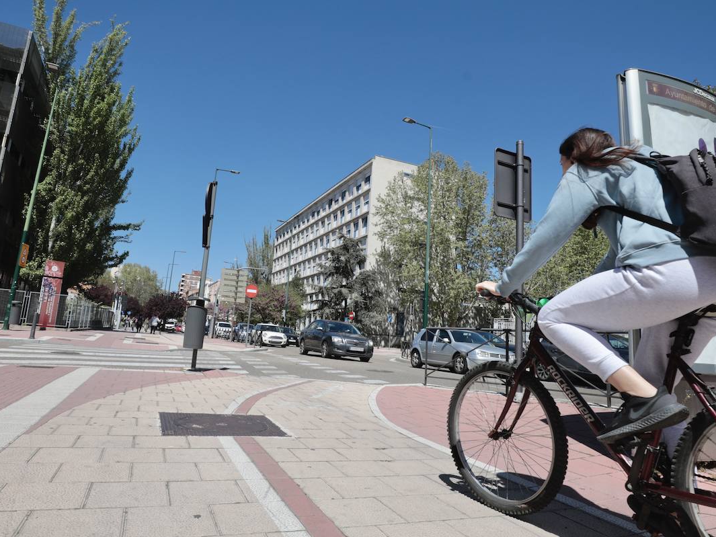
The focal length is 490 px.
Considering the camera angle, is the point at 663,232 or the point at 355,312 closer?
the point at 663,232

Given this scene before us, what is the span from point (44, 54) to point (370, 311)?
32.0 m

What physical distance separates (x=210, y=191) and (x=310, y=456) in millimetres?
7443

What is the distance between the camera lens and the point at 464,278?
35.2 metres

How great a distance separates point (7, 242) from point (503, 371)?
37.5 meters

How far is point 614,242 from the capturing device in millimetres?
2262

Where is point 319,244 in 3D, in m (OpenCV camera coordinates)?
(-5.91, -3.68, 75.43)

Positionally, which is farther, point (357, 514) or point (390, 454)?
point (390, 454)

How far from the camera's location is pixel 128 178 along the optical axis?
105 feet

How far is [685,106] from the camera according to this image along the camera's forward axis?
4.49 metres

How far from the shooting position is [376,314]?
46.8 m

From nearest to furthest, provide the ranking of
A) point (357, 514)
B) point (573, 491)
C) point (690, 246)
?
point (690, 246) → point (357, 514) → point (573, 491)

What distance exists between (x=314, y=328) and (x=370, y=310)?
83.3ft

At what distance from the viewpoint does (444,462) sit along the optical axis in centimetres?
379

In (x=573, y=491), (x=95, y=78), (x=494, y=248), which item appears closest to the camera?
(x=573, y=491)

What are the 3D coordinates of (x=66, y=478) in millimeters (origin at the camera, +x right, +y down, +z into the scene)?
(-1631, 1174, 2785)

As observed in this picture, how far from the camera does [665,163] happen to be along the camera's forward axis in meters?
2.04

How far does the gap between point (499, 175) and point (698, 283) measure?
504cm

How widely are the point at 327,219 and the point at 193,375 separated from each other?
64492 mm

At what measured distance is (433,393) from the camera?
8.72 metres

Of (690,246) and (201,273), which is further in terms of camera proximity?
(201,273)

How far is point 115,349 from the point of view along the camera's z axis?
1583 centimetres

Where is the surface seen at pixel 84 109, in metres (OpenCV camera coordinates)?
(-16.09, -9.39, 28.53)
